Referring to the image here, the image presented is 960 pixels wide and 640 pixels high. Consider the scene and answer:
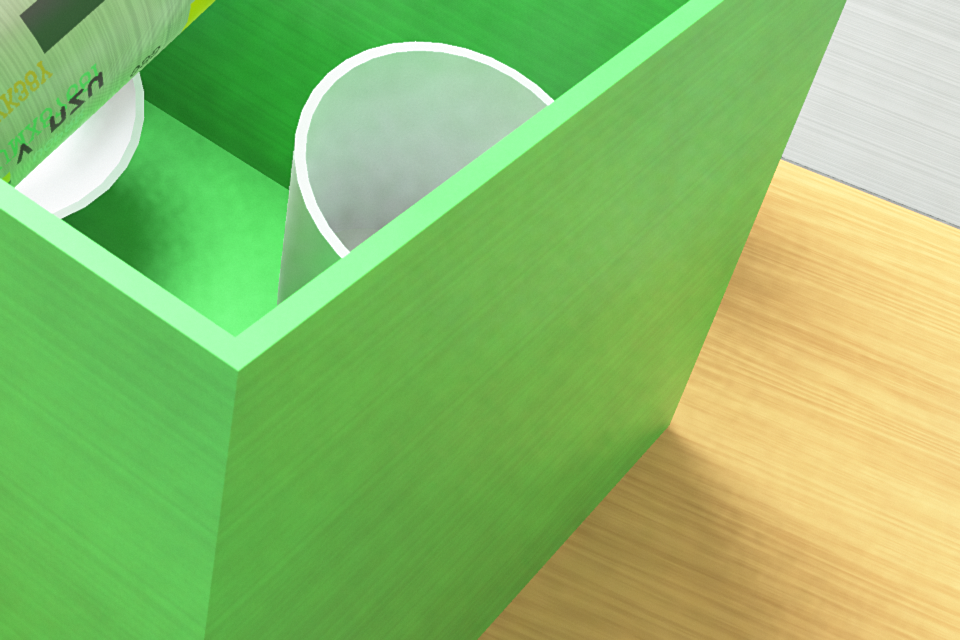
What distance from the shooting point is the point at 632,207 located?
0.356m

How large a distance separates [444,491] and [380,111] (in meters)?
0.149

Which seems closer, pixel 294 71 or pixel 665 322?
pixel 665 322

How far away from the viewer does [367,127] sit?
0.460 m

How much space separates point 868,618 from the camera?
502 millimetres

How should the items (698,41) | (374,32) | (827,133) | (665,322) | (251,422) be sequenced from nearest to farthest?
1. (251,422)
2. (698,41)
3. (665,322)
4. (374,32)
5. (827,133)

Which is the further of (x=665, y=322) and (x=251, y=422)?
(x=665, y=322)

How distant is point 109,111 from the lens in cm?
53.8

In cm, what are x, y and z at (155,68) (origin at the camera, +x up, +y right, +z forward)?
(9.9, -12.8, 60.4)

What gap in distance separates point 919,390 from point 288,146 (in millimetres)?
258

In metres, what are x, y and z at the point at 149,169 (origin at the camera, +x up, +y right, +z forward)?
(0.058, -0.126, 0.588)

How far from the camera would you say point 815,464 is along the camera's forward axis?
54.8cm

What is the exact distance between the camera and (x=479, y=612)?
0.448 meters

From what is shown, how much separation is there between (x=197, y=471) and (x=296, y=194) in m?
0.178

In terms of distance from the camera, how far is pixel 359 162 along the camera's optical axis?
0.473m

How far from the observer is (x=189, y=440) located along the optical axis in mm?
241

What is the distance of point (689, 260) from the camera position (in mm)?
435

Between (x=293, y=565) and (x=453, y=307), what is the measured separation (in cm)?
5.7

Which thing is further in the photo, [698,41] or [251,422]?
[698,41]

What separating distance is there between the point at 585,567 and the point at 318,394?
255 millimetres

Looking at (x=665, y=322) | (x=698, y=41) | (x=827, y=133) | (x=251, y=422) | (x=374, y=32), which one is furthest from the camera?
(x=827, y=133)

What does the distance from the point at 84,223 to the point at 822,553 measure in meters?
0.286

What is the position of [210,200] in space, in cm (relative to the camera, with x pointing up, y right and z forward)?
(4.5, -10.2, 58.2)
